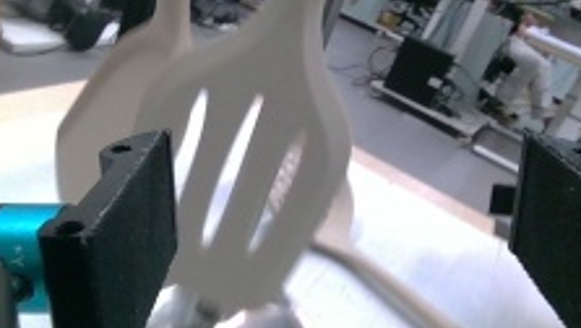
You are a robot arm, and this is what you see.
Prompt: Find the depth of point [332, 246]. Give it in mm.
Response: It's roughly 435 mm from the lens.

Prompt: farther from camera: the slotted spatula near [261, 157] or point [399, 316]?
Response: It's point [399, 316].

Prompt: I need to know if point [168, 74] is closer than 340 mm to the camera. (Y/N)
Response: Y

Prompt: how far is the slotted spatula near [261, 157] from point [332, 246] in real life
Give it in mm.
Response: They're about 242 mm apart.

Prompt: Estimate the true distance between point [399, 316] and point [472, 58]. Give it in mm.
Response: It comes to 3043 mm.

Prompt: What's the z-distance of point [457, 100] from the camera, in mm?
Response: 3150 mm from the camera.

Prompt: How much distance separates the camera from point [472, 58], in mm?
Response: Looks like 3201 mm.

